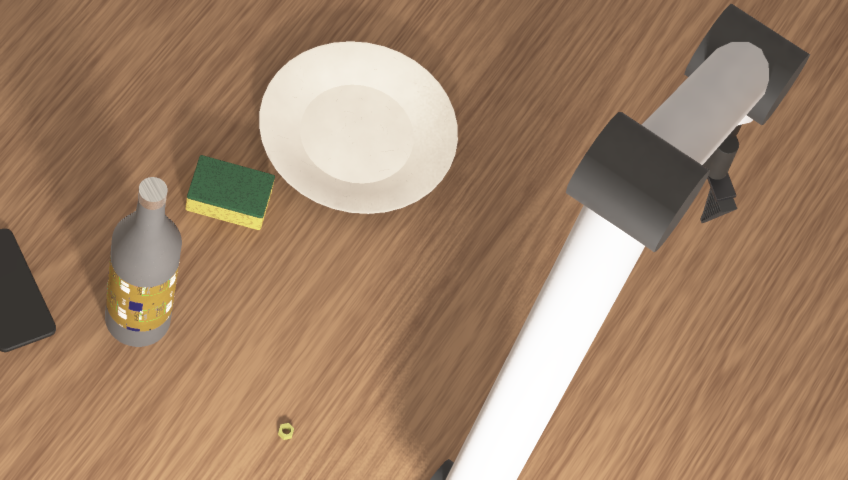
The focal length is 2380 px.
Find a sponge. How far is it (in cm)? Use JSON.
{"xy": [230, 192], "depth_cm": 280.6}
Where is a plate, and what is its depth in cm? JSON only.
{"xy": [358, 127], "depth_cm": 291.3}
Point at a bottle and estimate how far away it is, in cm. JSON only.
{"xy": [143, 269], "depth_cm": 256.6}
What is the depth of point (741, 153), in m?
2.989
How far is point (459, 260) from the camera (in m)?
2.851
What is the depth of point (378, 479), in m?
2.699
